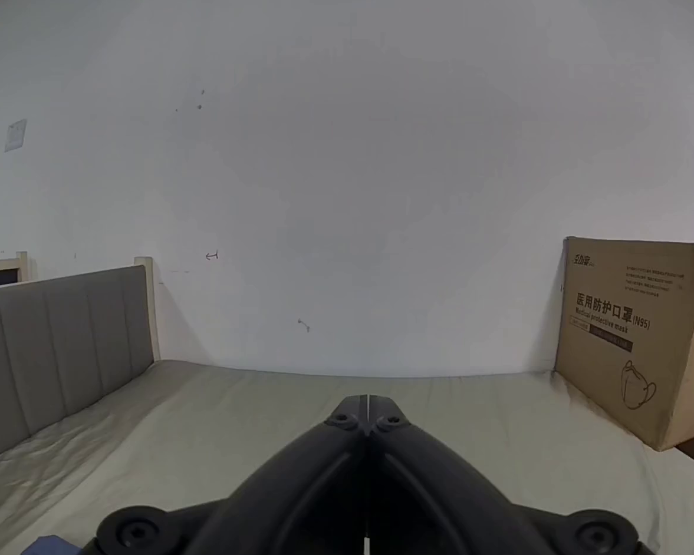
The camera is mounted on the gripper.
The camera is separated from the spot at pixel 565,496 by 453 millimetres.
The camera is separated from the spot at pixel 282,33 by 995 millimetres.
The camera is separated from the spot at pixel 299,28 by 989 millimetres.
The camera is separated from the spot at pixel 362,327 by 1112 millimetres.
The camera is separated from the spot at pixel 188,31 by 1007 millimetres.
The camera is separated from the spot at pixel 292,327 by 1127 millimetres.
